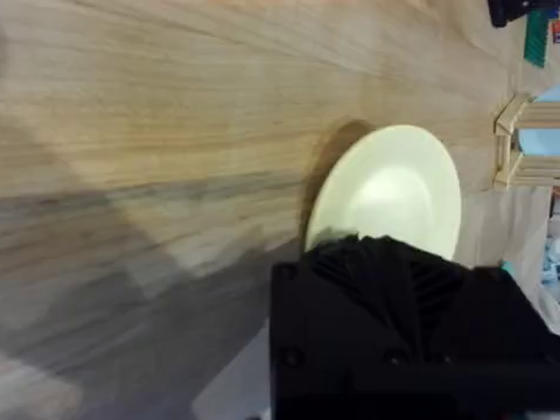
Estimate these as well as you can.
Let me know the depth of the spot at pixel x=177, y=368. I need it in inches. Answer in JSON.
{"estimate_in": 5.5}

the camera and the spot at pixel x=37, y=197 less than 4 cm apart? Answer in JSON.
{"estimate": false}

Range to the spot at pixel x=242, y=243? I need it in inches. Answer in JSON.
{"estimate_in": 6.2}

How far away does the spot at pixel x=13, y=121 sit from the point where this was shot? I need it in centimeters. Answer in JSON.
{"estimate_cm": 9.2}

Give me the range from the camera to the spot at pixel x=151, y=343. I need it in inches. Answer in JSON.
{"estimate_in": 5.1}

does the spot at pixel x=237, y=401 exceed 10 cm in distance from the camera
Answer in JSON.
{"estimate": true}

